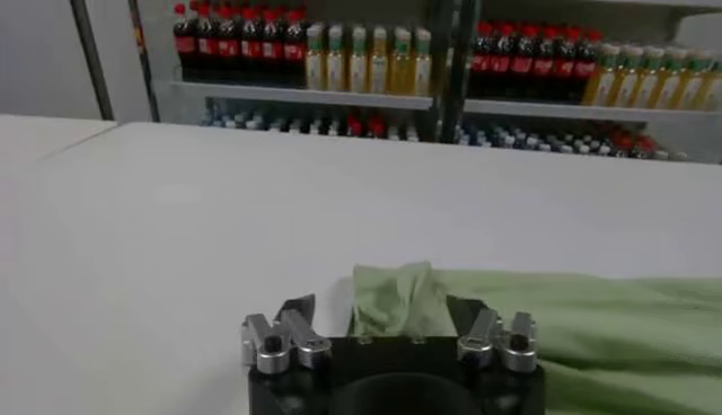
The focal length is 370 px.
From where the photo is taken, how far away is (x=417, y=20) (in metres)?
1.43

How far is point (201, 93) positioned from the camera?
1266 mm

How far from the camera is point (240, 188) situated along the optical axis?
43.7 centimetres

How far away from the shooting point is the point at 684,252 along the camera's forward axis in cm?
37.5

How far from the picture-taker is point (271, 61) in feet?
4.09

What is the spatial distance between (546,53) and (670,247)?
106.2cm

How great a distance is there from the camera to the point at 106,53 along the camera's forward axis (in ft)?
5.96

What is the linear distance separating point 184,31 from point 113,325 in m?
1.23

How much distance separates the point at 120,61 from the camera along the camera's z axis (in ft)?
6.02

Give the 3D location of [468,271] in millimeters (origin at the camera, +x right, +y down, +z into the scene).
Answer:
(92, 49, 320)

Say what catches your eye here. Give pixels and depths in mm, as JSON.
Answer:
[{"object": "shirt", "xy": [588, 326], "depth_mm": 262}]

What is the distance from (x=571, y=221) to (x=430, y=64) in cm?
97.3

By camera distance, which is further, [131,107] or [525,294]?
[131,107]

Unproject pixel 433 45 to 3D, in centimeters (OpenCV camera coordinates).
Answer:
(24.5, -56.9, 125.6)

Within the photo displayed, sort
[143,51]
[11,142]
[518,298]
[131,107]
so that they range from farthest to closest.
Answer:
[131,107]
[143,51]
[11,142]
[518,298]

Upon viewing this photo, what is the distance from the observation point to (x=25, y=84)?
1.88 metres

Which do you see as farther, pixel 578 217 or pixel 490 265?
pixel 578 217

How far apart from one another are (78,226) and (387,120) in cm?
127.9
